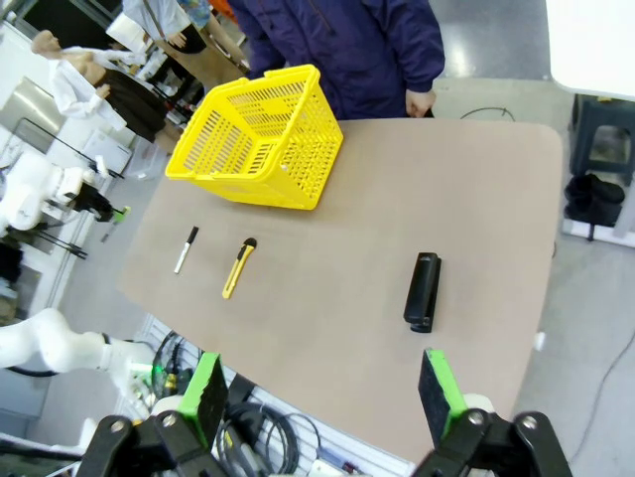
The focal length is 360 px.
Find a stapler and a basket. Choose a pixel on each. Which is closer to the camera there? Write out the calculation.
Stapler: at (424, 290), depth ≈ 50.0 cm
Basket: at (259, 140), depth ≈ 91.0 cm
Depths: 50.0 < 91.0
Closer to the camera: stapler
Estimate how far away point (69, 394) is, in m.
2.81
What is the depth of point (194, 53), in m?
1.89
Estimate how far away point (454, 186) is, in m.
0.59
